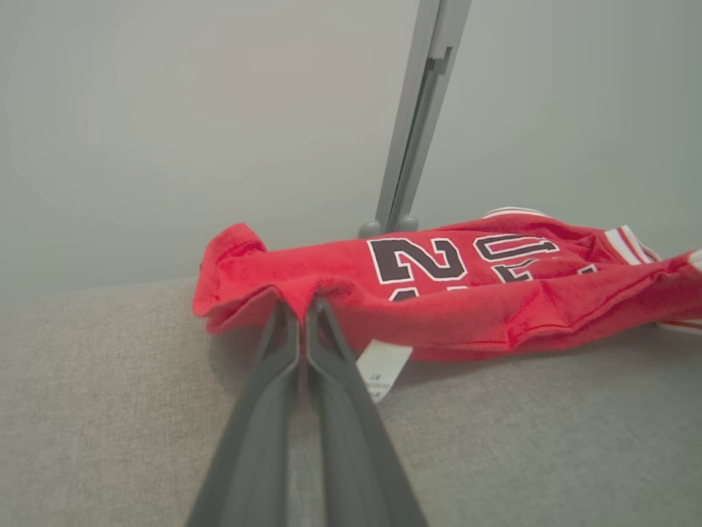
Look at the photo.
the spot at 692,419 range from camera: 0.230 m
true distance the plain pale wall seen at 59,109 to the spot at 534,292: 0.499 m
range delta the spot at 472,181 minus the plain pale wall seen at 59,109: 0.299 m
